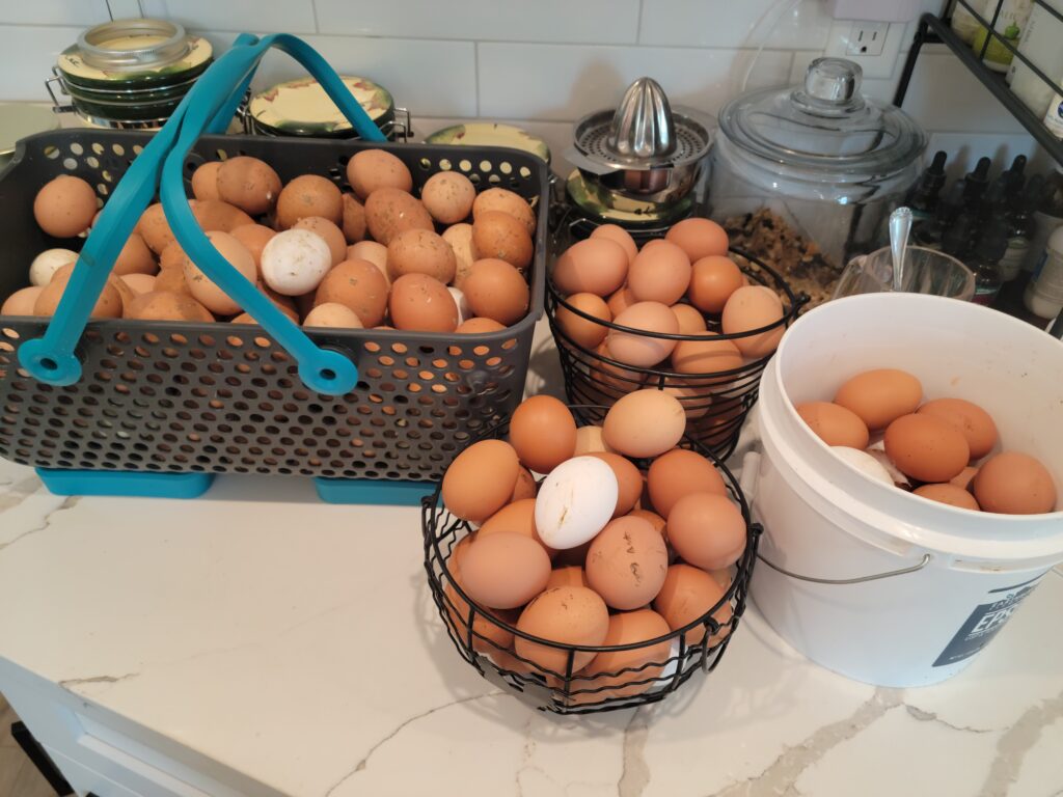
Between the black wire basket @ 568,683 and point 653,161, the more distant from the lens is point 653,161.
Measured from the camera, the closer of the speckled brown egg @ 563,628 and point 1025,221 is the speckled brown egg @ 563,628.
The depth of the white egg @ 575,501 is 65.1 centimetres.
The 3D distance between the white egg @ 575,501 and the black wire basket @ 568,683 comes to 10.3 centimetres.
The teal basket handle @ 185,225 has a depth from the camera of 62.6 centimetres.
